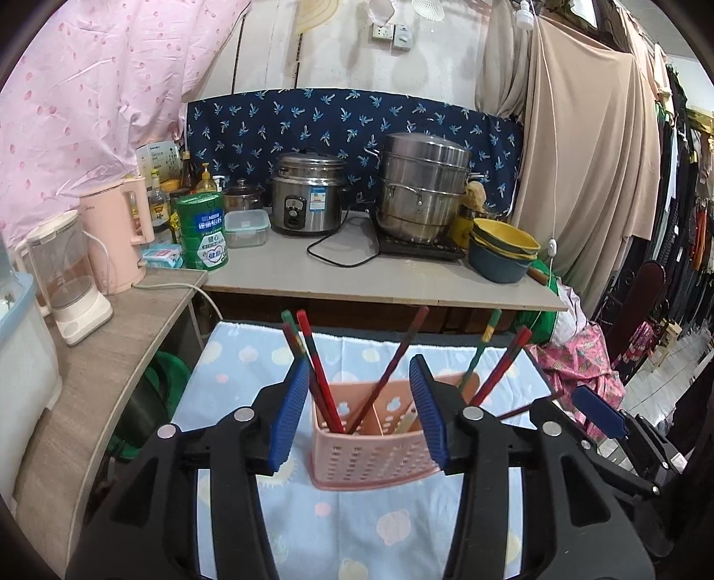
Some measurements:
Going straight from the pink utensil holder seen at [372, 446] to the towel seen at [357, 526] covers 139mm.
The distance from the camera to the pink utensil holder seen at [372, 446] is 214mm.
In this photo, of the spot at [498, 443] and the spot at [135, 269], the more distant one is the spot at [135, 269].
In the real scene, the spot at [535, 370] and the spot at [498, 443] are separated by 566mm, point to point.
Between the towel seen at [357, 526] and the spot at [171, 283], the one more in the foreground is the towel seen at [357, 526].
As the crow flies, the spot at [199, 419] to the spot at [171, 283] is 340mm.
